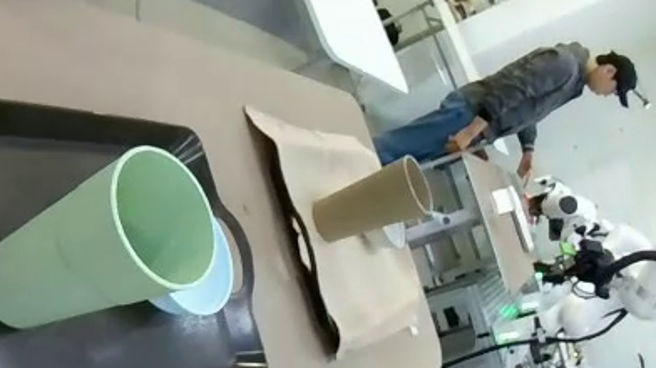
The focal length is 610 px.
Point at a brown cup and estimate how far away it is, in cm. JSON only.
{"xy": [392, 196], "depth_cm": 80.2}
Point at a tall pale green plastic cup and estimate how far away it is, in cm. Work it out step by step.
Pixel: (86, 263)
Opposite edges: (76, 188), (112, 305)
Size in pixels = sqrt((112 - 76)^2 + (305 - 188)^2) = 122 px
True size: about 7.1 cm
Distance = focal length * true size / size in pixels = 610 * 7.1 / 122 = 35.5 cm
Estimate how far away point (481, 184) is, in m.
2.511
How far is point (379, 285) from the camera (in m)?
0.978
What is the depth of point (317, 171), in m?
0.932
